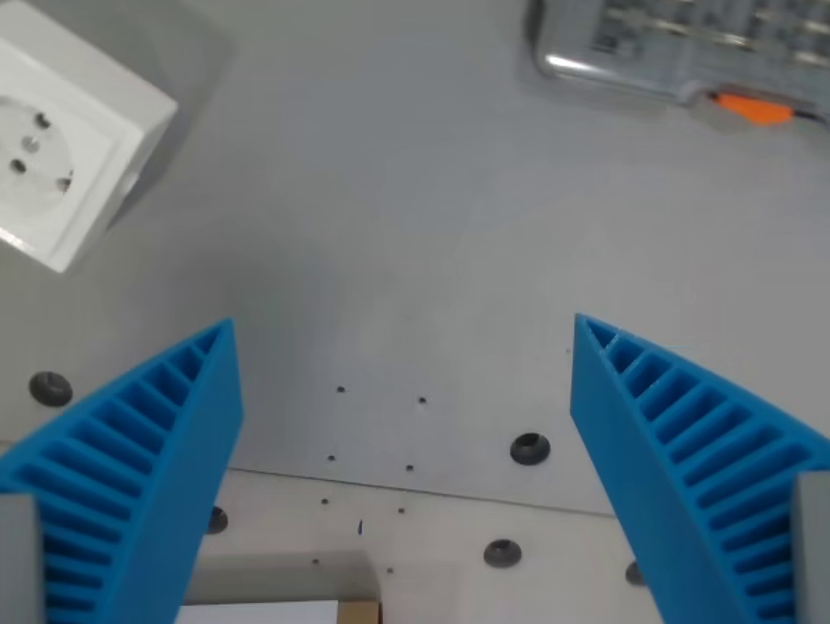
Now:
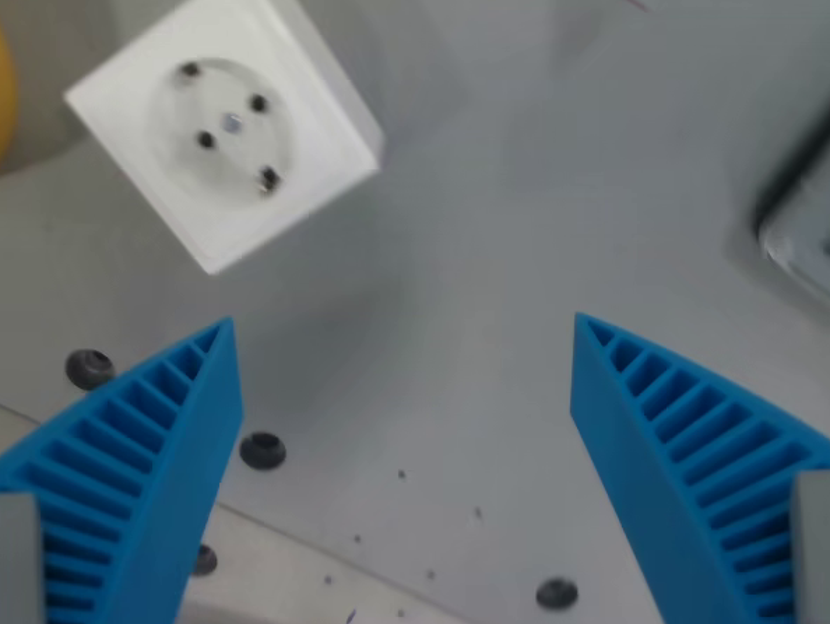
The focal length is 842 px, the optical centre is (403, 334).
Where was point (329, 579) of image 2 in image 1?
[325, 501]
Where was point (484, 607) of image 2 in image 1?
[470, 482]
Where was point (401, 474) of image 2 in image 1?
[341, 390]
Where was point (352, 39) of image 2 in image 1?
[117, 37]
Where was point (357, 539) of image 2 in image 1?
[331, 458]
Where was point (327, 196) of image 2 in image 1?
[117, 172]
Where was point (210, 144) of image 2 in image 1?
[23, 168]
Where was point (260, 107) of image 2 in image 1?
[44, 122]
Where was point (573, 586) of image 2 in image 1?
[539, 437]
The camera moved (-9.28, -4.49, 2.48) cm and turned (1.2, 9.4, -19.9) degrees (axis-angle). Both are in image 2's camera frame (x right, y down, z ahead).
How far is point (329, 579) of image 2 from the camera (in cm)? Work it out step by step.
Match in image 1: (325, 501)
Lens distortion: small
With the camera's turn undone = (325, 501) rotated by (-1.2, -9.4, 19.9) degrees = (126, 463)
Disparity in x = 126 - 329 = -203 px
Pixels from centre = 126 - 403 = -277 px
Depth = (focal length × move right - pixels from centre × move ahead) / disparity = (842 × (-9.28) - (-277) × 2.48) / (-203) = (-7813.76 - (-686.96)) / (-203) = -7126.8 / (-203) = 35.1 cm
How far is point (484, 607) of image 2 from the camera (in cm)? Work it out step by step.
Match in image 1: (470, 482)
Lens distortion: small
With the camera's turn undone = (470, 482) rotated by (-1.2, -9.4, 19.9) degrees = (276, 491)
Disparity in x = 276 - 484 = -208 px
Pixels from centre = 276 - 403 = -127 px
Depth = (focal length × move right - pixels from centre × move ahead) / disparity = (842 × (-9.28) - (-127) × 2.48) / (-208) = (-7813.76 - (-314.96)) / (-208) = -7498.8 / (-208) = 36.1 cm
